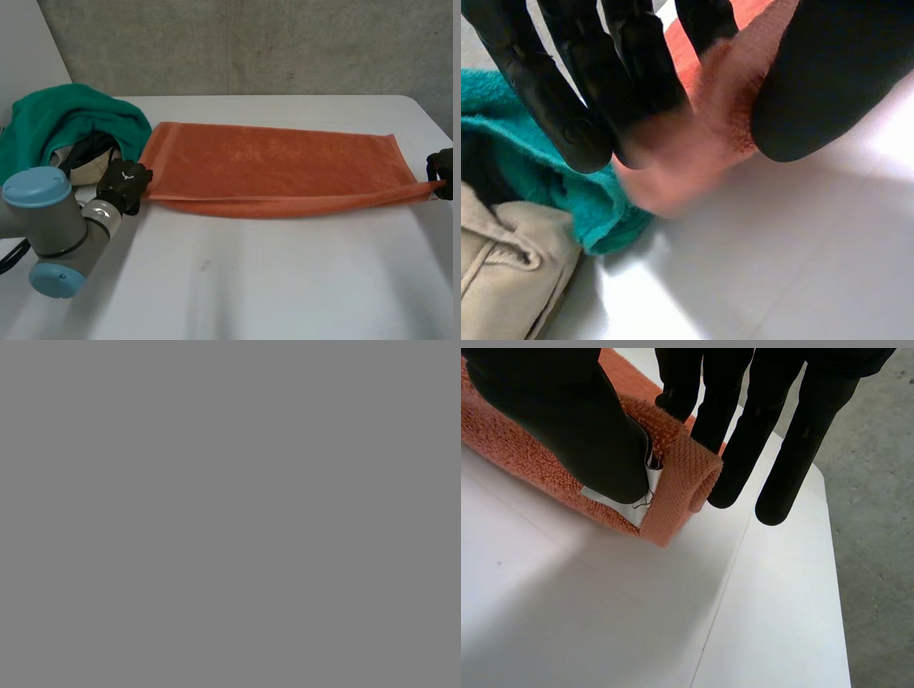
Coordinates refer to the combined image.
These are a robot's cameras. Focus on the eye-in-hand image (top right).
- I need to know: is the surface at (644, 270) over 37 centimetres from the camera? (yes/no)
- no
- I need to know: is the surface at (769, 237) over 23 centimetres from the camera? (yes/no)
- no
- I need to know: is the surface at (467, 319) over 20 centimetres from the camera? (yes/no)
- no
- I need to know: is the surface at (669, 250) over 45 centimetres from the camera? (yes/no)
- no
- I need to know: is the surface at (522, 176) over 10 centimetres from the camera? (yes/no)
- yes
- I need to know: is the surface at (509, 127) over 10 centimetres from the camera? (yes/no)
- yes
